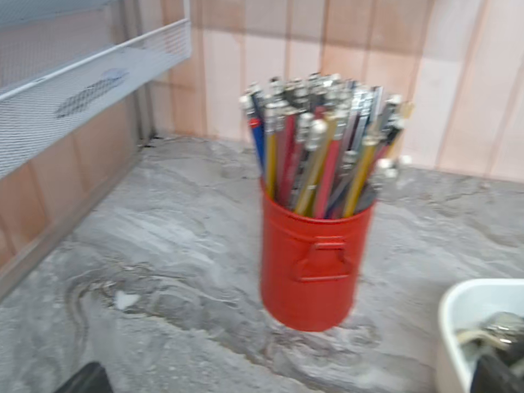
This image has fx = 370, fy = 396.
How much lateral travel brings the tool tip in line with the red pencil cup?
right: 1.5 cm
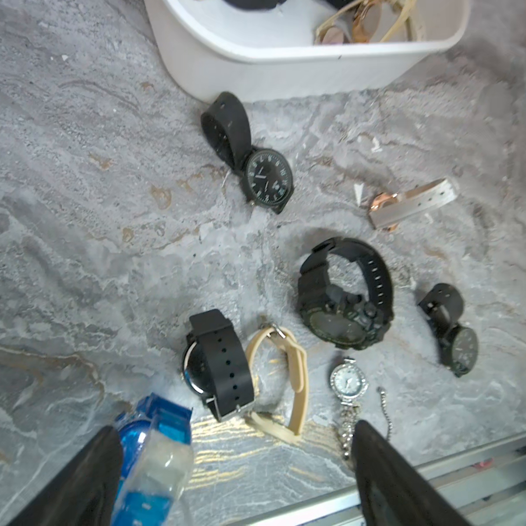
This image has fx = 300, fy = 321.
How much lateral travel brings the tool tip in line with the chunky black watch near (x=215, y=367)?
left: 1.1 cm
